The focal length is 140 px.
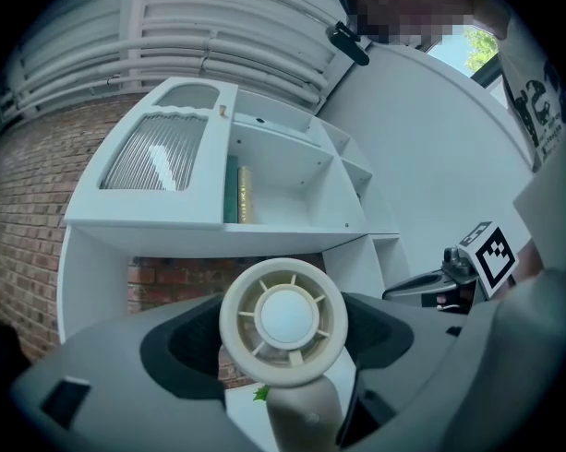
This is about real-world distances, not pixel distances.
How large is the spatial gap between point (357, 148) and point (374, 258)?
27.05 inches

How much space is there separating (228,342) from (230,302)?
23 millimetres

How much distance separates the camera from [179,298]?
376 mm

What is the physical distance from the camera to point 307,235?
32.6 centimetres

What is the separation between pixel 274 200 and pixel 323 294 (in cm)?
55.6

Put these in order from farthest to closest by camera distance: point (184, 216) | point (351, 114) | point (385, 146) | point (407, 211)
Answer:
point (351, 114) > point (385, 146) > point (407, 211) > point (184, 216)

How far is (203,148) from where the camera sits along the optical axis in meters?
0.242

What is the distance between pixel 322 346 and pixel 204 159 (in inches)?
12.40

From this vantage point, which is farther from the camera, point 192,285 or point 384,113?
point 384,113

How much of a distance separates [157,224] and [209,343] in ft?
0.640

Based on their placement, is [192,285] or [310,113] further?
[310,113]

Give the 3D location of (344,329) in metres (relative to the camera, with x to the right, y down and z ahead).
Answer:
(0.039, 0.065, 0.072)

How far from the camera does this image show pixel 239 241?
0.294 m

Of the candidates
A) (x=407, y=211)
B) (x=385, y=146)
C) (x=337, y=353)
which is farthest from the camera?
(x=385, y=146)

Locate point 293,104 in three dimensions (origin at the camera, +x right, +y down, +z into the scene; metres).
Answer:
(0.095, -1.113, 1.046)

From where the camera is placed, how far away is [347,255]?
18.54 inches

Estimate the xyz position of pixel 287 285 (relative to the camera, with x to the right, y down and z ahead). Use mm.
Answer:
(3, 39, 87)

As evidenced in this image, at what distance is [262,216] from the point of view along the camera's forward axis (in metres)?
0.558

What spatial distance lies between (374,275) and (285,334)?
42.0 centimetres

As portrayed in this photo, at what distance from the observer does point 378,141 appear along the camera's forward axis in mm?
822

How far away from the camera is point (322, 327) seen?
0.080 metres

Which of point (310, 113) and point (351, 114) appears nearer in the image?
point (351, 114)

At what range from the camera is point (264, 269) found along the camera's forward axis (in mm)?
90
